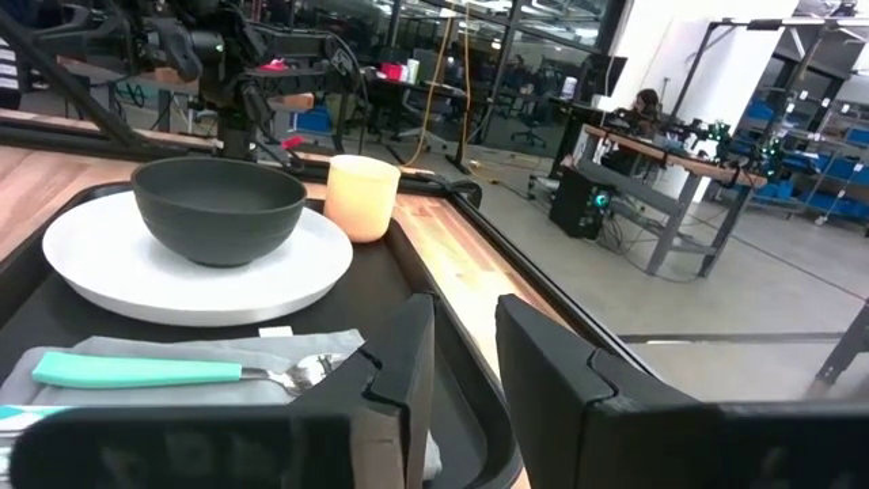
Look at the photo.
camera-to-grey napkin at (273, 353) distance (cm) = 32.2
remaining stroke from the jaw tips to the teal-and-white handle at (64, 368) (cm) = 12.2
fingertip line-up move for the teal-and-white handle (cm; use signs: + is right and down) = -23.1, 10.5
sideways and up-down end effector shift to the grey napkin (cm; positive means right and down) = -12.8, 13.2
